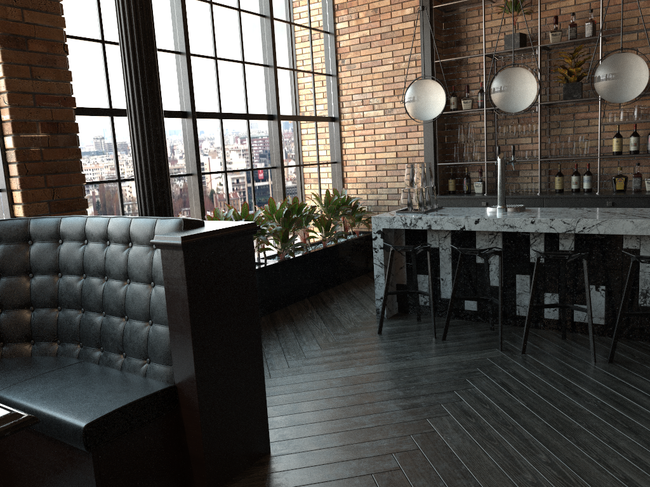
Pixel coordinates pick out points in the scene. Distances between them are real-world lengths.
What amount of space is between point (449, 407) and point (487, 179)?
3677mm

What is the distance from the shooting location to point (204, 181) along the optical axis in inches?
209

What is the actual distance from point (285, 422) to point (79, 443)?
4.06 ft

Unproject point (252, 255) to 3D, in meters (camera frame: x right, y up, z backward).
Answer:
(-0.34, -0.05, -2.63)

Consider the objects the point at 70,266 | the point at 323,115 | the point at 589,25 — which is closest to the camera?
the point at 70,266

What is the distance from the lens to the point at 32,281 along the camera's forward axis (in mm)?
2952

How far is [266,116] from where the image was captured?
5981 mm

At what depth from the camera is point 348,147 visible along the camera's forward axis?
7.06 m

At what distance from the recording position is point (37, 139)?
376 cm

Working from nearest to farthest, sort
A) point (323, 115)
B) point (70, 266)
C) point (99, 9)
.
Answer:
point (70, 266)
point (99, 9)
point (323, 115)

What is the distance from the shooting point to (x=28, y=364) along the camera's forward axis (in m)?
2.77

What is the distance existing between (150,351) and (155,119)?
137 centimetres

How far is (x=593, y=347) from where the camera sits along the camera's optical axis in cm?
368

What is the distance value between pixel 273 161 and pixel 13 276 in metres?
3.52

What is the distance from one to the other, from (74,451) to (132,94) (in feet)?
6.21

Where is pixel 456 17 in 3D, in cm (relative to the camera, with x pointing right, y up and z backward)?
(150, 259, -645)

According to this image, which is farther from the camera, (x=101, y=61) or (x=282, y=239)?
(x=282, y=239)

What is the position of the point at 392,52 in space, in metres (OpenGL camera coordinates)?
(0.78, 2.22, -6.53)

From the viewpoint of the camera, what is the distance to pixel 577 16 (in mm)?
5759

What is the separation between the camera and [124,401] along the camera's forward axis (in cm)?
227

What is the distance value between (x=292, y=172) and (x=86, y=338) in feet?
12.9

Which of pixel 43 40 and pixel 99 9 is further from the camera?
pixel 99 9

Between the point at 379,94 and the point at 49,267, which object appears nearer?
the point at 49,267
